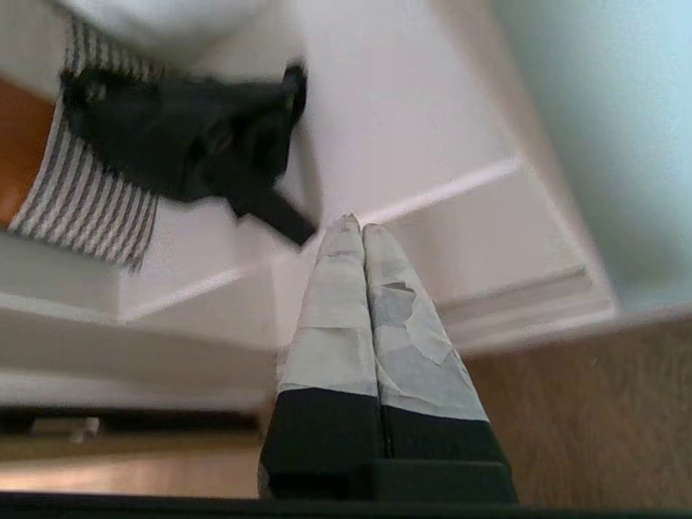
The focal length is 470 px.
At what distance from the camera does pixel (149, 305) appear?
around 78.8 cm
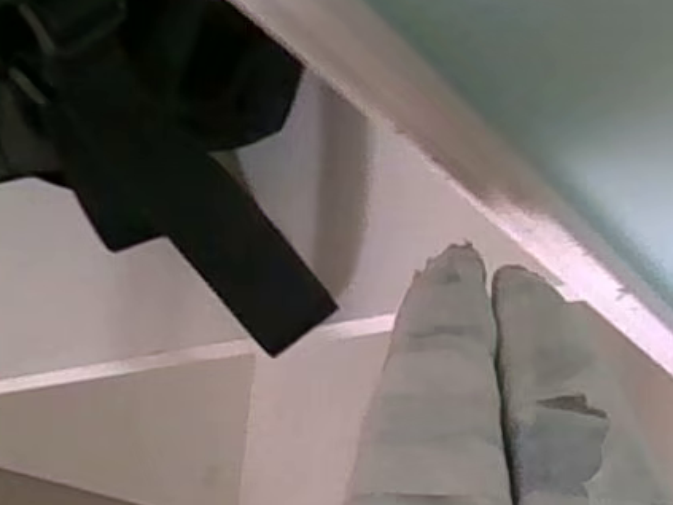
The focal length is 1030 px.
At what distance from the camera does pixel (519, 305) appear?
around 11.6 cm
